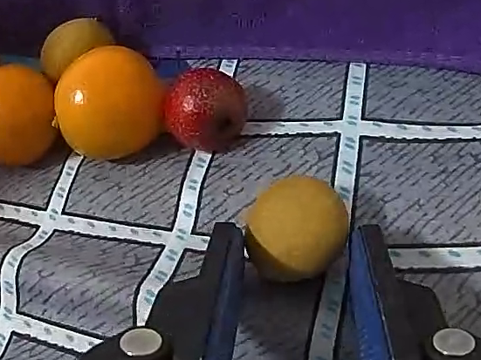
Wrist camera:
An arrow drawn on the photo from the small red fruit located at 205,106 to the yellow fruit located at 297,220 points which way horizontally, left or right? Right.
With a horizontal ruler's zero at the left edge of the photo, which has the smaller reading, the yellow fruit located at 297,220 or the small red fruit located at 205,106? The small red fruit.
